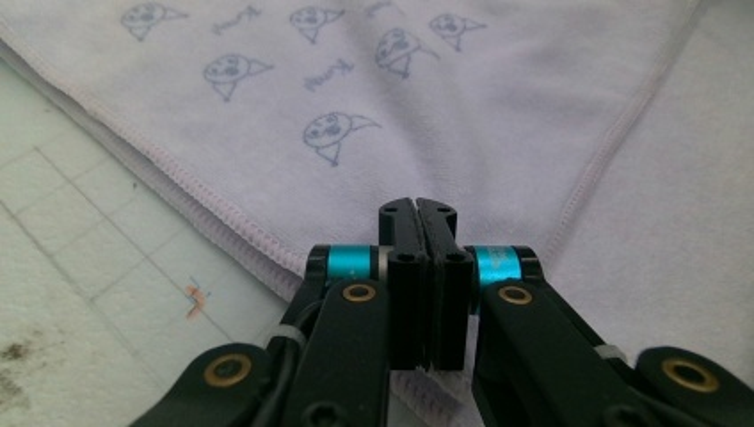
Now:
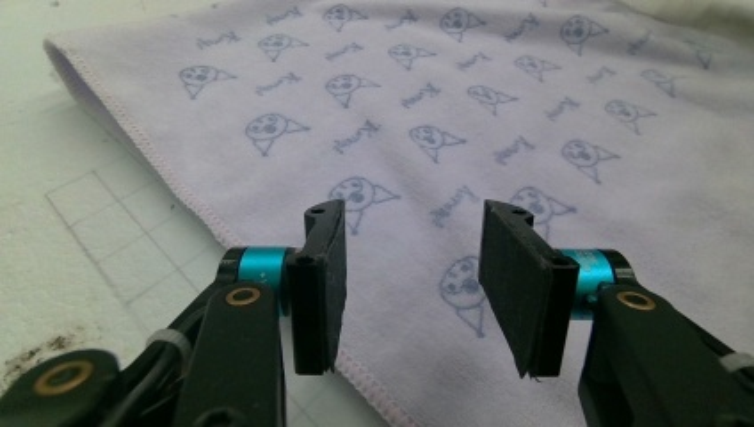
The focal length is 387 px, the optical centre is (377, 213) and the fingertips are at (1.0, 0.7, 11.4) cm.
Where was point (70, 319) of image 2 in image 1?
[25, 323]
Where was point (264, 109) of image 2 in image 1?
[222, 50]
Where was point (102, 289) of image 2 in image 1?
[60, 285]
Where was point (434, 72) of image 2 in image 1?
out of view
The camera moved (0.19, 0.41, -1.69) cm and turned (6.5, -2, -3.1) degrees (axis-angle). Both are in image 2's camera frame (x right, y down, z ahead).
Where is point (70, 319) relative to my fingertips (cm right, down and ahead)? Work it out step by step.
Same point in image 1: (25, 323)
Lens distortion: small
Corrected for the turn = (25, 323) rotated by (-6.5, 2, 3.1) degrees = (30, 349)
Disparity in x = 30 − 70 = -40 px
Pixels from centre = 30 − 377 = -347 px
Depth = (focal length × move right − pixels from centre × move ahead) / disparity = (387 × 0.19 − (-347) × (-1.69)) / (-40) = (73.53 − 586.43) / (-40) = -512.9 / (-40) = 12.8 cm
Right of the camera = (x − centre x) × depth / focal length = (70 − 377) × 12.8 / 387 = -10.2 cm
Down from the camera = (y − centre y) × depth / focal length = (319 − 213) × 12.8 / 387 = 3.5 cm
From the fingertips = (right, down, depth) − fingertips = (-10.2, 3.5, 12.8) − (1.0, 0.7, 11.4) = (-11.2, 2.8, 1.4) cm
Is that point where the fingertips would close? no
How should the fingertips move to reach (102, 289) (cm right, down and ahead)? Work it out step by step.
Same point in image 1: (60, 285)
Lens distortion: small
Corrected for the turn = (60, 285) rotated by (-6.5, 2, 3.1) degrees = (70, 312)
Disparity in x = 70 − 102 = -32 px
Pixels from centre = 70 − 377 = -307 px
Depth = (focal length × move right − pixels from centre × move ahead) / disparity = (387 × 0.19 − (-307) × (-1.69)) / (-32) = (73.53 − 518.83) / (-32) = -445.3 / (-32) = 13.9 cm
Right of the camera = (x − centre x) × depth / focal length = (102 − 377) × 13.9 / 387 = -9.9 cm
Down from the camera = (y − centre y) × depth / focal length = (289 − 213) × 13.9 / 387 = 2.7 cm
From the fingertips = (right, down, depth) − fingertips = (-9.9, 2.7, 13.9) − (1.0, 0.7, 11.4) = (-10.9, 2.0, 2.5) cm
Is that point where the fingertips would close? no
